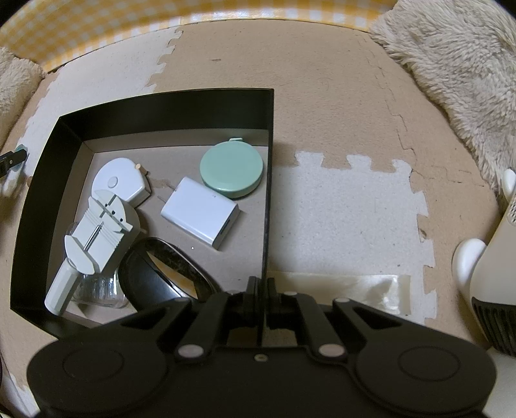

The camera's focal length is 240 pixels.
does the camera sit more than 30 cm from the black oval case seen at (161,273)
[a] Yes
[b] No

b

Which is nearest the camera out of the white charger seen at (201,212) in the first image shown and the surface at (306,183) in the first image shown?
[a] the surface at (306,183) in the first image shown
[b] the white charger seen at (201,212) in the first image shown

b

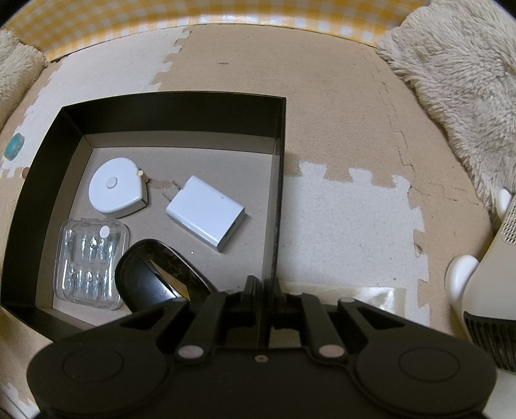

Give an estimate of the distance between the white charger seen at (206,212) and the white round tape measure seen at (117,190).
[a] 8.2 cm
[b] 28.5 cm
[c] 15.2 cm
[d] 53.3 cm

a

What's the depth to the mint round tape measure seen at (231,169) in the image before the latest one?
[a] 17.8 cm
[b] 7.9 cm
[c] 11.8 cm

a

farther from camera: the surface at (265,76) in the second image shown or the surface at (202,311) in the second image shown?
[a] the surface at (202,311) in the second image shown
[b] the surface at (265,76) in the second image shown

b

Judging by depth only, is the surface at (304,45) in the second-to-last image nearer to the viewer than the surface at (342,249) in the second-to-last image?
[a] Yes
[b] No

b

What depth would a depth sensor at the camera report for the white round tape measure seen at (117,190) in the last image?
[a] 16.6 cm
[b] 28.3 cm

a

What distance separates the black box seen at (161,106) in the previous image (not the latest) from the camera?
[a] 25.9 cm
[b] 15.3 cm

b

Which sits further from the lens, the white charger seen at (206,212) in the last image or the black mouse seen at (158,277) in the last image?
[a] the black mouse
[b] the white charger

b

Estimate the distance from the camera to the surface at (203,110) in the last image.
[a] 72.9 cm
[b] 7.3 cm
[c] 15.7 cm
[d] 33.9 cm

c

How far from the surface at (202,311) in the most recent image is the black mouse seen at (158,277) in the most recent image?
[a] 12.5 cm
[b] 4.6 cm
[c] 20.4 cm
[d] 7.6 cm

d

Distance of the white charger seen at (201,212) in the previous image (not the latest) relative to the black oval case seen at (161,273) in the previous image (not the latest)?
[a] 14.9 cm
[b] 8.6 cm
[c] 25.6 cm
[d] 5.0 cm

d

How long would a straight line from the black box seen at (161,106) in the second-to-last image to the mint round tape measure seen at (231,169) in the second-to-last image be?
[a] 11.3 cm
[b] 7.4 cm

b

